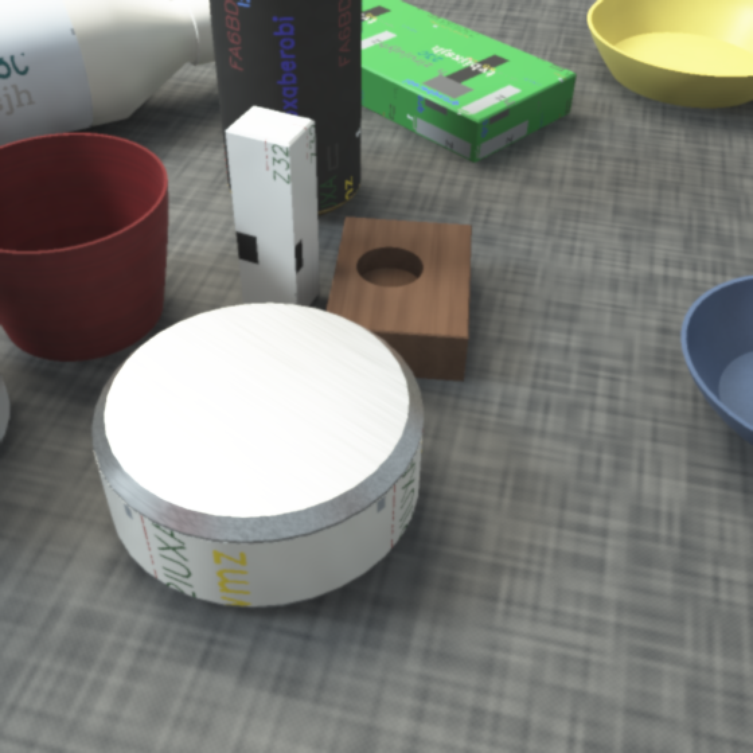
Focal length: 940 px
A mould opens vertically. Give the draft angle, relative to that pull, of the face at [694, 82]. 29°
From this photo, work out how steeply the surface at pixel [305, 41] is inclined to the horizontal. 90°
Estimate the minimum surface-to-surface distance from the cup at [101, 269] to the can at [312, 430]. 2.9 centimeters
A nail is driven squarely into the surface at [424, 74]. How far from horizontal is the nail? 90°
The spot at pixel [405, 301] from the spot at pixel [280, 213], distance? 4.8 centimeters
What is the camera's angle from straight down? 47°
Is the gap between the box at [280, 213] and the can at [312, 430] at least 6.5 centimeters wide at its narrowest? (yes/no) no
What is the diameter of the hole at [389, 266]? 2.2 centimeters
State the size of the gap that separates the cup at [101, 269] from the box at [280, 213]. 2.0 centimeters
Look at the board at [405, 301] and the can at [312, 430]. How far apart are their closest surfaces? 0.7 centimeters
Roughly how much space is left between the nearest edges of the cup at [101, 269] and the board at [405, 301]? 5.4 centimeters
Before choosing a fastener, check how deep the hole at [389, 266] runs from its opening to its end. 0.9 centimeters
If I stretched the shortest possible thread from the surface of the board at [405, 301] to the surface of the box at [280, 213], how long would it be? 0.7 centimeters
